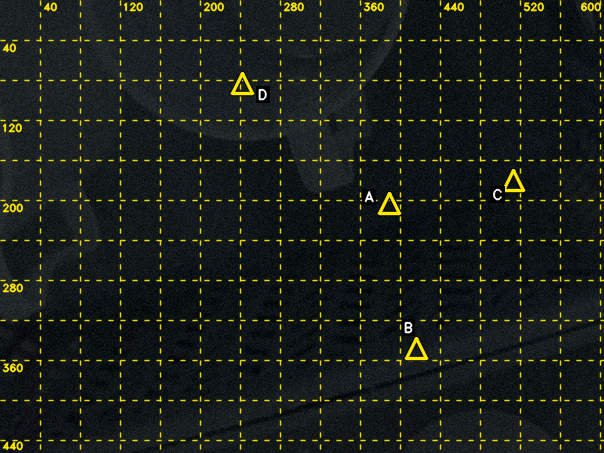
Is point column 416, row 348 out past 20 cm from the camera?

Yes.

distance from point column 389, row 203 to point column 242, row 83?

9.6 cm.

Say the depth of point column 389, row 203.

34.9 cm.

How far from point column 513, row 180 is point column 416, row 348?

12.7 cm.

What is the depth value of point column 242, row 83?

28.1 cm.

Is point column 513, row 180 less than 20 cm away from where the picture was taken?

No.

